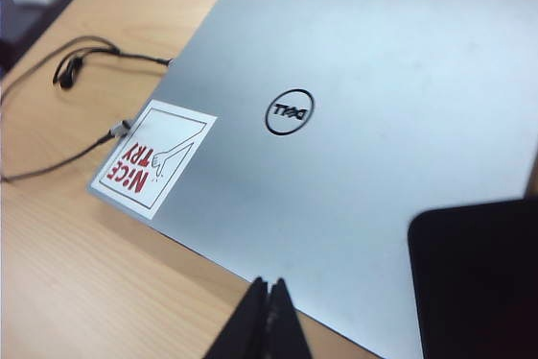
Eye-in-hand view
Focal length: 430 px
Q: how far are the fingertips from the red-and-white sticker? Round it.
28 centimetres.
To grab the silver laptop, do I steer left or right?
Right.
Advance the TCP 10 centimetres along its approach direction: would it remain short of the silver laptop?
Yes.
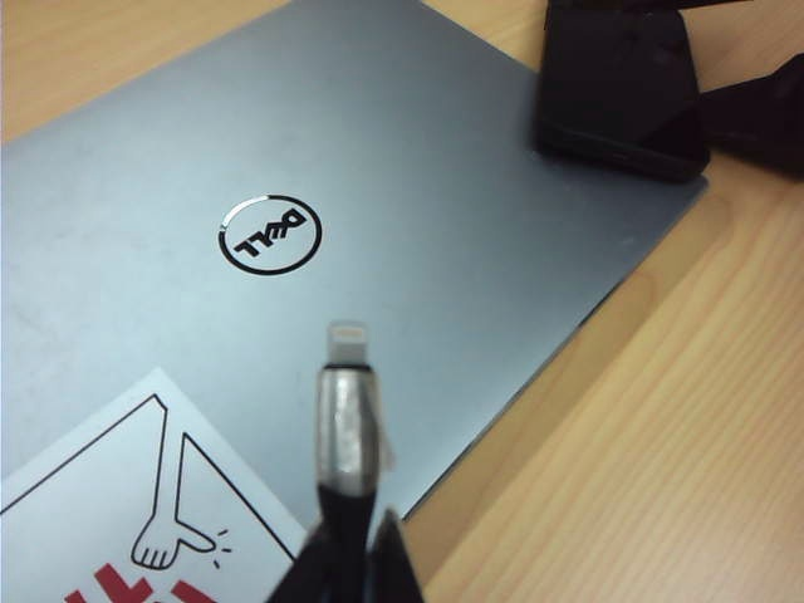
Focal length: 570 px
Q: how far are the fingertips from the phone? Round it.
24 centimetres.
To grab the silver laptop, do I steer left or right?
Left.
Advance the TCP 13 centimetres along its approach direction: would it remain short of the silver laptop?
Yes.
